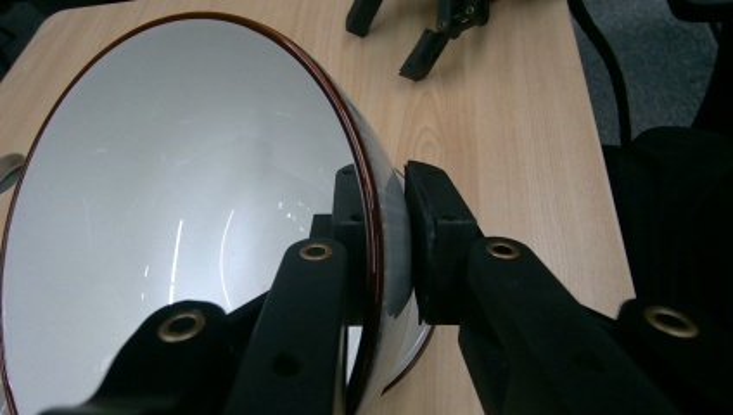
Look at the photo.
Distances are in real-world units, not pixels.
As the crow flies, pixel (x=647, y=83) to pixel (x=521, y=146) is 955 millimeters.
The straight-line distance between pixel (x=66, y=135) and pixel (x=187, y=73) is 59 millimeters.
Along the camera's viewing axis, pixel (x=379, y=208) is 85 millimeters out.
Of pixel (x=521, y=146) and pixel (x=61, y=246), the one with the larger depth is pixel (x=521, y=146).
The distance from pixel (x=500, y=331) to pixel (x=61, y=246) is 186 millimeters.
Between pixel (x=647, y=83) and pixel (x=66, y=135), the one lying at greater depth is pixel (x=647, y=83).
